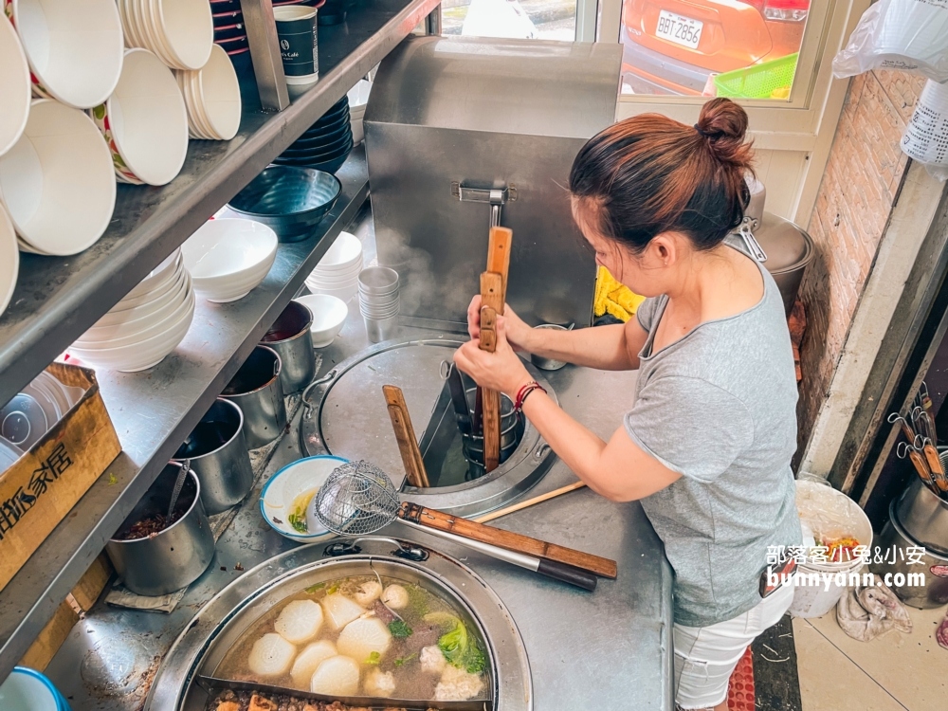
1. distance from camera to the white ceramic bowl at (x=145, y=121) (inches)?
38.6
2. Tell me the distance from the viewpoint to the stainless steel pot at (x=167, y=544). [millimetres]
1234
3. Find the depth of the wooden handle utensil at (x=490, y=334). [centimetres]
135.7
